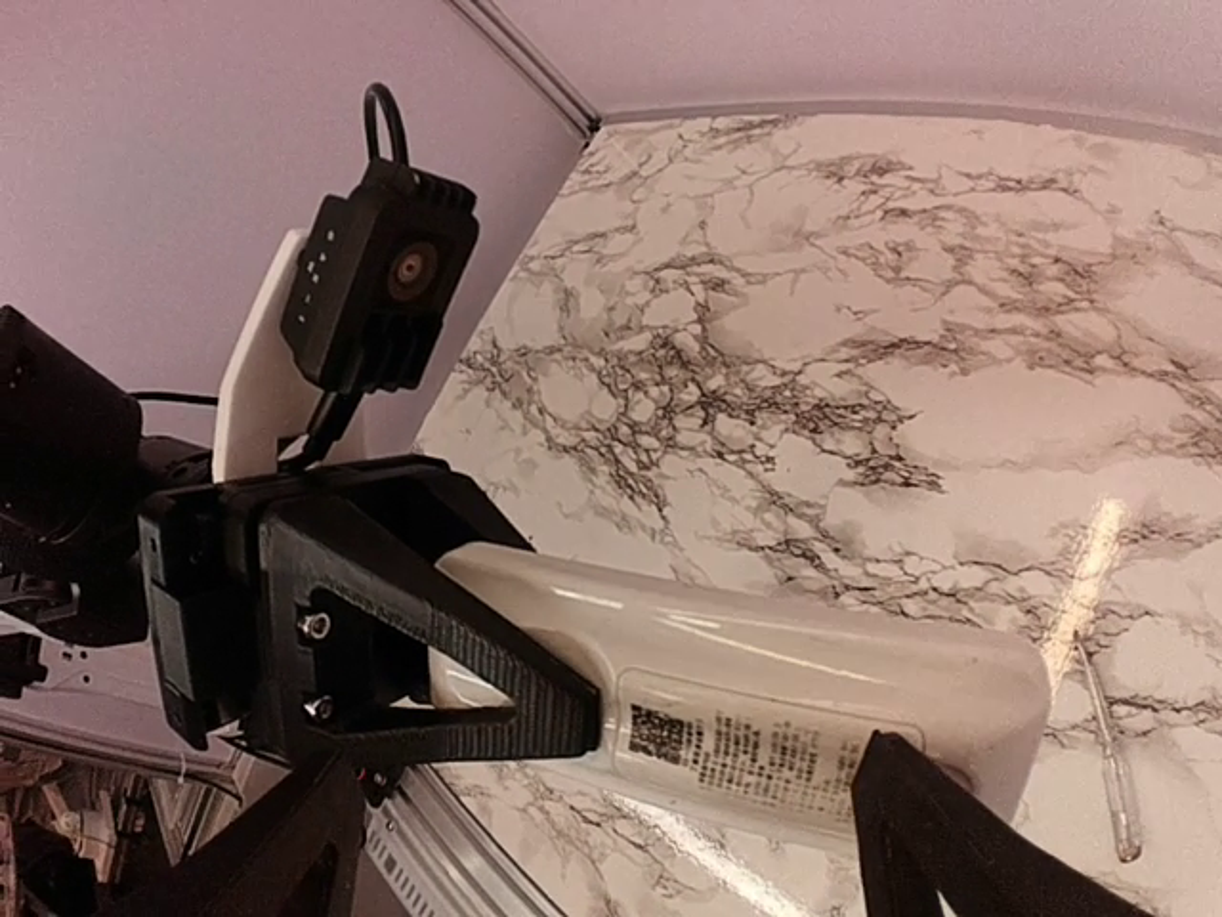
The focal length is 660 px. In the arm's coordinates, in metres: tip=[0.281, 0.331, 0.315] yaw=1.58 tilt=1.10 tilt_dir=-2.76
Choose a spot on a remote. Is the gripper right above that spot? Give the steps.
Remote: at (764, 688)
Where the gripper would land: (683, 782)
Error right in the picture: about 0.019 m
Error up in the picture: about 0.015 m
Picture right, in the arm's axes = (cos(yaw), sin(yaw)) = (cos(1.58), sin(1.58)) = (-0.009, 1.000)
Picture up, in the arm's axes = (-sin(yaw), cos(yaw)) = (-1.000, -0.009)
Move = error right * picture right + error up * picture up = 0.019 * (-0.009, 1.000) + 0.015 * (-1.000, -0.009) = (-0.015, 0.019) m
Goal = tip + move = (0.281, 0.331) + (-0.015, 0.019) = (0.266, 0.350) m
Length of the move = sqrt((-0.015)^2 + 0.019^2) = 0.024 m
Lined up (within 0.02 m)? 0.024 >= 0.02, so no
